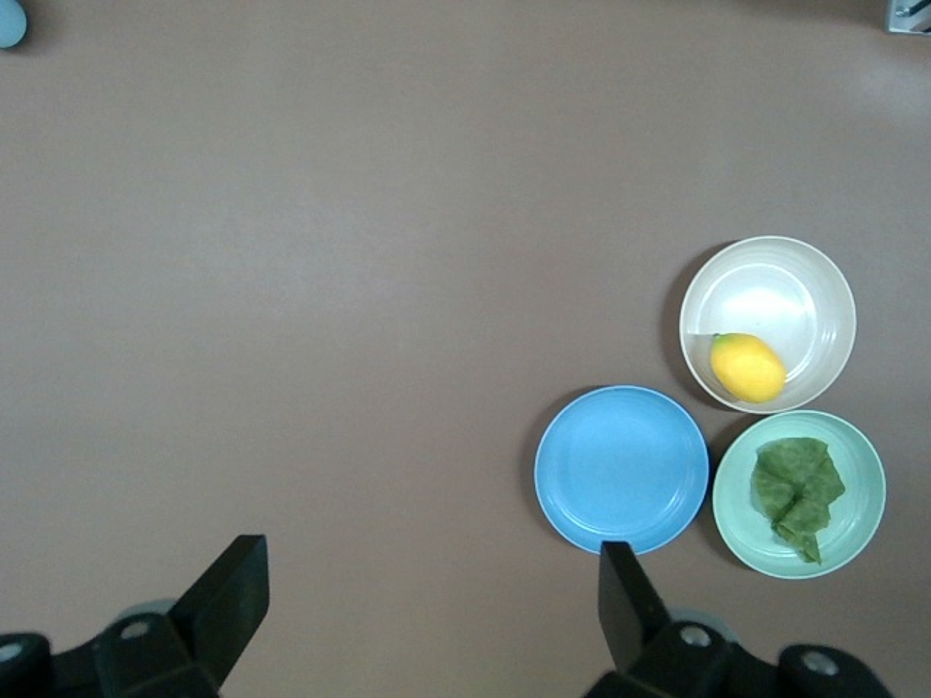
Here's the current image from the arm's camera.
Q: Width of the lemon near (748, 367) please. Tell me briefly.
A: Something like 6.2 cm.
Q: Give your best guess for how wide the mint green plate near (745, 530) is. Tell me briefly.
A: I'd put it at 19.6 cm.
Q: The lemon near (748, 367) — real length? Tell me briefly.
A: Roughly 8.9 cm at its longest.
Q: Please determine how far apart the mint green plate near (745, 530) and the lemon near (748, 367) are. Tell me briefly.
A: Roughly 20.6 cm.
